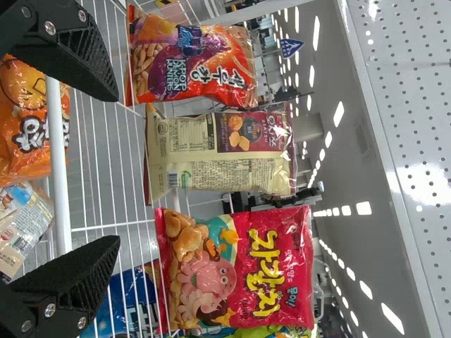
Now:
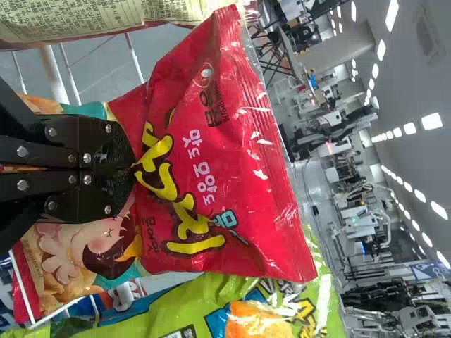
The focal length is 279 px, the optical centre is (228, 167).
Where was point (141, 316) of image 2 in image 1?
[232, 337]
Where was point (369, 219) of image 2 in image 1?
hidden
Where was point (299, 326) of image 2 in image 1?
out of view
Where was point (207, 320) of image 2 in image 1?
out of view
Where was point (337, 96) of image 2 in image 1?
hidden
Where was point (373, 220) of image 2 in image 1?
hidden
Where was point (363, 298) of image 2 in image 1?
out of view
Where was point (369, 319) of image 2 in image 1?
out of view
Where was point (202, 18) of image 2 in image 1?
[272, 192]
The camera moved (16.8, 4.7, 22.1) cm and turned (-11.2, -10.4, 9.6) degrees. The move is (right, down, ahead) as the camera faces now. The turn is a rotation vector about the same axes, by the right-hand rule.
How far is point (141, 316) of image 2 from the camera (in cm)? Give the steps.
Match in image 1: (232, 337)
Lens distortion: small
With the camera's turn undone = (232, 337) rotated by (11.2, 10.4, -9.6) degrees = (303, 266)
Parallax in x = 303 - 141 = 162 px
Pixels from centre = 303 - 228 = 75 px
Depth = (focal length * move right - pixels from centre * move ahead) / parallax = (279 * 16.8 - 75 * 22.1) / 162 = (4687.2 - 1657.5) / 162 = 3029.7 / 162 = 18.7 cm
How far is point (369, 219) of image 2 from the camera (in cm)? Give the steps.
Match in image 1: hidden, so can't triangulate
Estimated depth: about 571.5 cm
